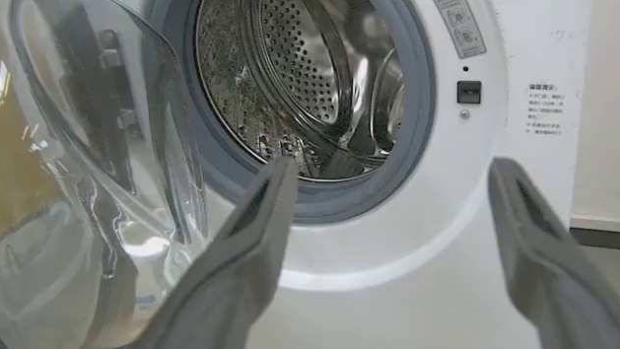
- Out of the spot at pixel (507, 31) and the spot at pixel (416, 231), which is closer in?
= spot at pixel (507, 31)
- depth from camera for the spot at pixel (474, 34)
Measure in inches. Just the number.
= 15.9
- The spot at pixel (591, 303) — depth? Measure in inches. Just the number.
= 2.7
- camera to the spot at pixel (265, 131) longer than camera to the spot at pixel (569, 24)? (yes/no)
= yes
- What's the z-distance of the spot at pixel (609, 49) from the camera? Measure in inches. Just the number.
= 30.5
